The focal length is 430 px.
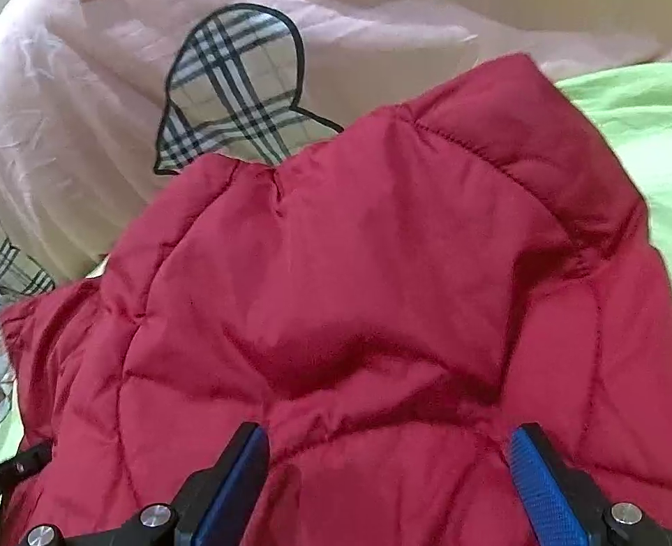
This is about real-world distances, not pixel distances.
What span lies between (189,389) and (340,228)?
75 millimetres

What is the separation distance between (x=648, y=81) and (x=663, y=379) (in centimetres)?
25.3

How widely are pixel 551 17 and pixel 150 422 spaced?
0.345 metres

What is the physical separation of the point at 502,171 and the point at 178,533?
0.142 m

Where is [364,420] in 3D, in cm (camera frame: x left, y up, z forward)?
(-0.8, -4.3, 11.9)

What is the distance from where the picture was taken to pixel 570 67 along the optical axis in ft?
0.862

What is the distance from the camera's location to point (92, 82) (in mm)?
324

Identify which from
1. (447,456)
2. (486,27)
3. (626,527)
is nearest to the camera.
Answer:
(626,527)

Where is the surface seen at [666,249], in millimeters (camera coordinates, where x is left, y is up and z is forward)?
(-172, 17, 177)

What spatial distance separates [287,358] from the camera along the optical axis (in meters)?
0.129

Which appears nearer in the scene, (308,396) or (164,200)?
(308,396)

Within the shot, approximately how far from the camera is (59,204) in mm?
426

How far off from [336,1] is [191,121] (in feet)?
0.531

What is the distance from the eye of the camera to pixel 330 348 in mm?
126

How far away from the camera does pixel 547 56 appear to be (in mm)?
266

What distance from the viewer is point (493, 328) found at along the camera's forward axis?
4.88 inches

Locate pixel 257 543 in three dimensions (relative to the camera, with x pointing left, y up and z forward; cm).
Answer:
(2.4, -7.5, 10.2)

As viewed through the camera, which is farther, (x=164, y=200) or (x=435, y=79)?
(x=435, y=79)

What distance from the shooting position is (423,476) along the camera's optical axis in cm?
10.6

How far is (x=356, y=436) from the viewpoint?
0.119 meters

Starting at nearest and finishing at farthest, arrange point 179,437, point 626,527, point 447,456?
point 626,527, point 447,456, point 179,437

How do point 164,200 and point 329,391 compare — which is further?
point 164,200

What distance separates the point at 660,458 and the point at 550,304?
62 mm
